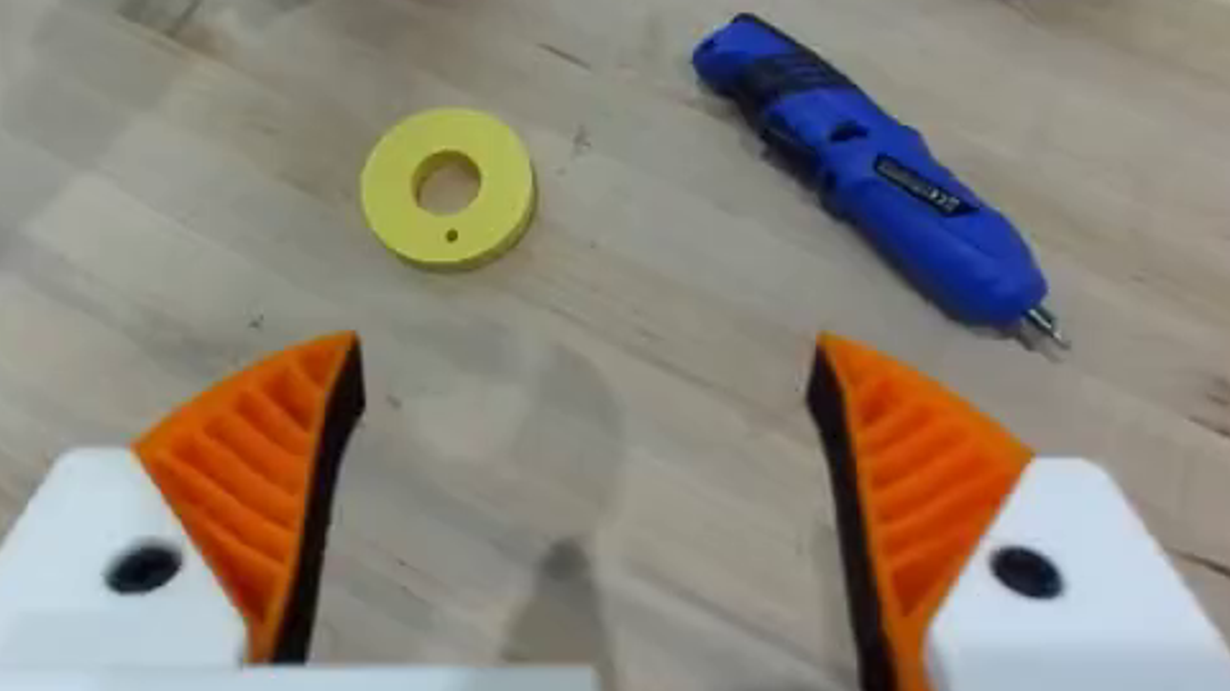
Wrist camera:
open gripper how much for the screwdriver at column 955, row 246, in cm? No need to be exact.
5 centimeters
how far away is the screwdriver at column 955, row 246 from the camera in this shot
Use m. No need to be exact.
0.42 meters
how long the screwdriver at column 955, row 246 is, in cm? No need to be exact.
23 centimeters
